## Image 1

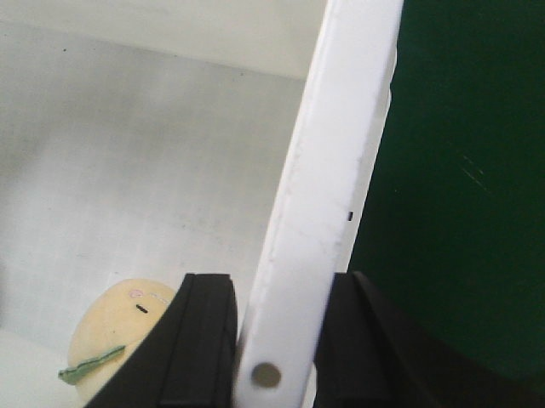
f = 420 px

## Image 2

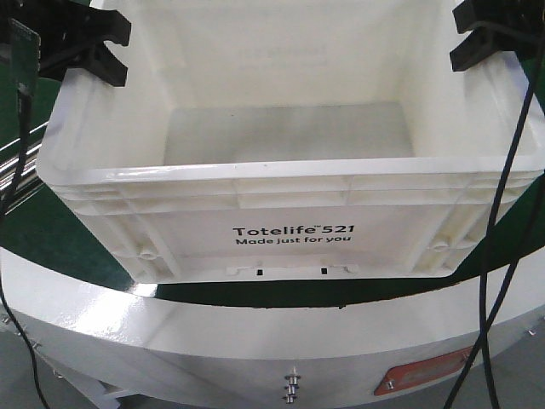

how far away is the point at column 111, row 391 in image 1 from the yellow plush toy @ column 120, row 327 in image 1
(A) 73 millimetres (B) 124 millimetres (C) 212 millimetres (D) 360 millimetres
C
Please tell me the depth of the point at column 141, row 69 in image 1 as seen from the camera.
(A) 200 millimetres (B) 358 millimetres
B
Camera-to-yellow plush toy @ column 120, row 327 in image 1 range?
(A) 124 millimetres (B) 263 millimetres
B
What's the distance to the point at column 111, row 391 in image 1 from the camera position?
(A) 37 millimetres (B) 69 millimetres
B
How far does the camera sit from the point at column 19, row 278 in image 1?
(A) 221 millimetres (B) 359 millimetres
B
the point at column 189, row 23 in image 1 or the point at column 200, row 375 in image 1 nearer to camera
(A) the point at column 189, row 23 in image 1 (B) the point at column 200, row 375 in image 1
B
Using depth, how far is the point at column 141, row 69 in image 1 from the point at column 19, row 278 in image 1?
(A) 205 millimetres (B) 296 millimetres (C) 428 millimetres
A
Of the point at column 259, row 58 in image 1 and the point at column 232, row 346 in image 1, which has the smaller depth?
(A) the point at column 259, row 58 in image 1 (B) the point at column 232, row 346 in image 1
B
